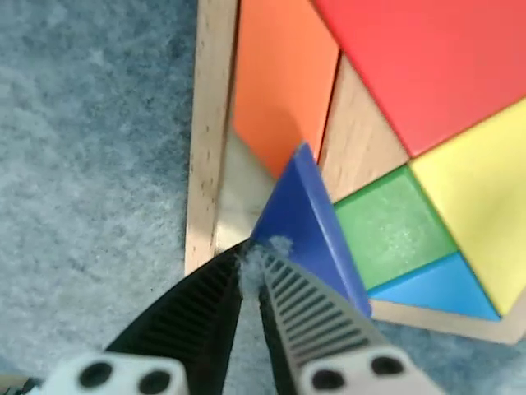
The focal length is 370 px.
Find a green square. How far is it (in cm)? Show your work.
Pixel: (395, 234)
Edges: (348, 245), (431, 207)
Apparent span = √((431 - 348)² + (245 - 207)²) = 91 px
Actual span ≈ 2.7 cm
Distance = focal length · actual span / apparent span = 370 · 2.7 / 91 = 11.0 cm
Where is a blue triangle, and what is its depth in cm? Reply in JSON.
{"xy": [445, 285], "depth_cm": 12.2}
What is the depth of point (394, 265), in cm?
12.0
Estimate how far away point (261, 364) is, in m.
0.158
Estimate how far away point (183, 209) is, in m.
0.128
